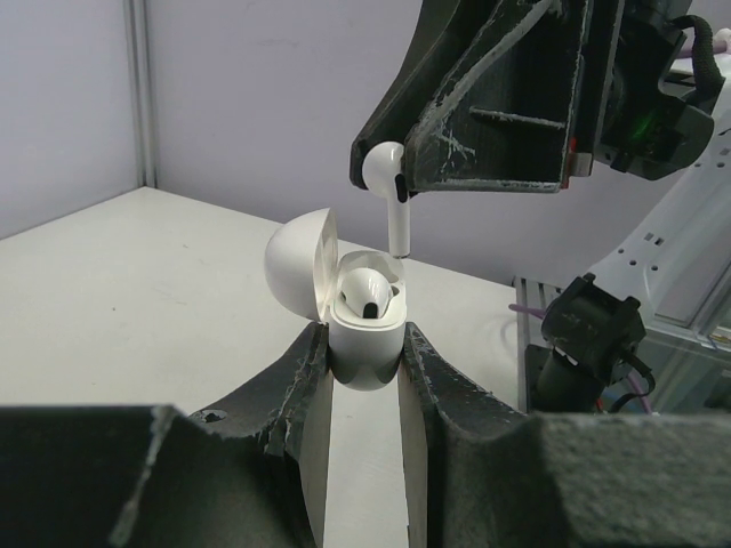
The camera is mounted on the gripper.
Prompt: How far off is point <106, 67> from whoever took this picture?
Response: Approximately 0.72 metres.

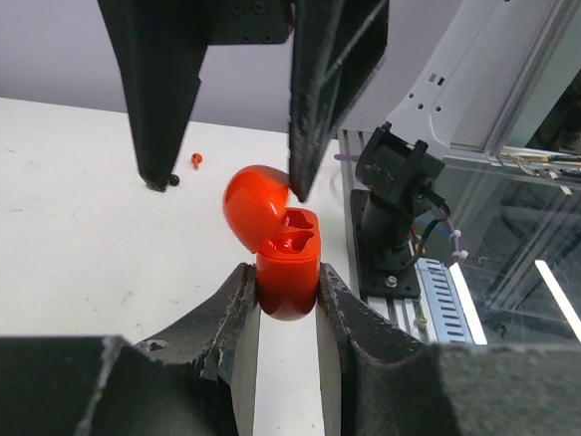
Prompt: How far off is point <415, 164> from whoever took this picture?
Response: Approximately 0.40 metres.

